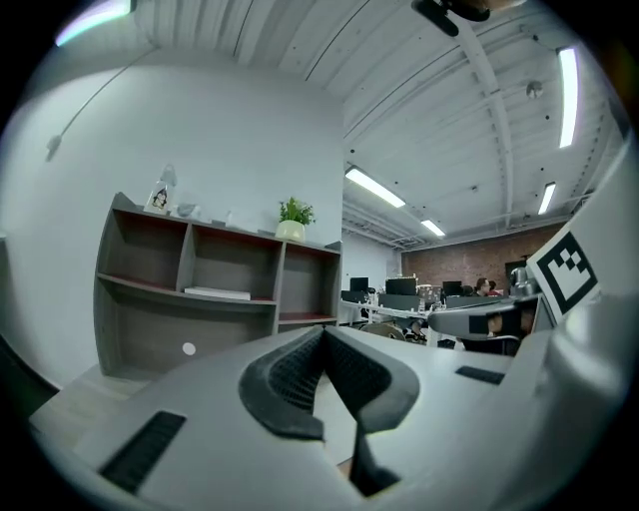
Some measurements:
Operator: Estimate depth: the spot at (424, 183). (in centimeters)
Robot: 217.1 centimeters.
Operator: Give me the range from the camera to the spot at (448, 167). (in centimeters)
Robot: 170.0 centimeters.
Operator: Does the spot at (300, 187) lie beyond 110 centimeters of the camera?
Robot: Nope.
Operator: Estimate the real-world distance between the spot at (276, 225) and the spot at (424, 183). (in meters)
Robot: 2.773 meters.
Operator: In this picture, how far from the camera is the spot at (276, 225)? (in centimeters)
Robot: 62.7 centimeters.
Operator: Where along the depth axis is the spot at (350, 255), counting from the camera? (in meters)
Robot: 4.193 meters.
